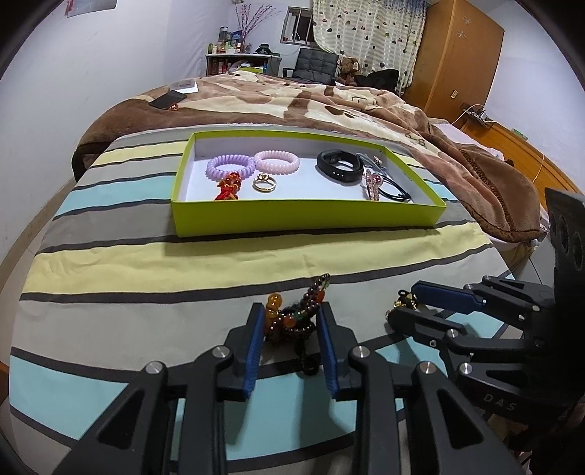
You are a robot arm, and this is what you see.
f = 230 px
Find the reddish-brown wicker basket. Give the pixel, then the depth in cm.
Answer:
reddish-brown wicker basket not found
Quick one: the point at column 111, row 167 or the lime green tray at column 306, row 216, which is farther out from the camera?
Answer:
the point at column 111, row 167
